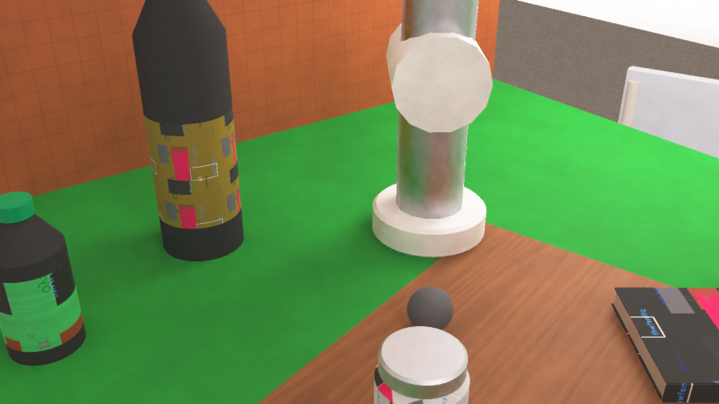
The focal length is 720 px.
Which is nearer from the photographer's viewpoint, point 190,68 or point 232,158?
point 190,68

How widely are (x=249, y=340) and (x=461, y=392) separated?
0.828 feet

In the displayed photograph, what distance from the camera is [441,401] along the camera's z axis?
44.3 centimetres

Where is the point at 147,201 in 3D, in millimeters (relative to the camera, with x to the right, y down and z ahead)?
(-259, 0, 880)

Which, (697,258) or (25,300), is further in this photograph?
(697,258)

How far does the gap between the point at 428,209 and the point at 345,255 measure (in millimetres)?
102

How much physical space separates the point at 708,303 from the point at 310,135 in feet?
1.949

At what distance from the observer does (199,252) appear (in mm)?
755

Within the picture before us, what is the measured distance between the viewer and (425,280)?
728 millimetres

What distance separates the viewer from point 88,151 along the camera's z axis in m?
0.914

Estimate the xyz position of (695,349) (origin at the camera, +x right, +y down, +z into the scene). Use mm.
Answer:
(281, 124, 603)

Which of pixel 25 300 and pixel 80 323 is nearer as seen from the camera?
pixel 25 300

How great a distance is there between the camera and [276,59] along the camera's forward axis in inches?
40.43

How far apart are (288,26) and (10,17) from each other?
0.363 m

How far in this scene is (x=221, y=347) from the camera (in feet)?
2.088

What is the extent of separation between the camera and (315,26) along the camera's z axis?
1045mm

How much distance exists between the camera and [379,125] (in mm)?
1100
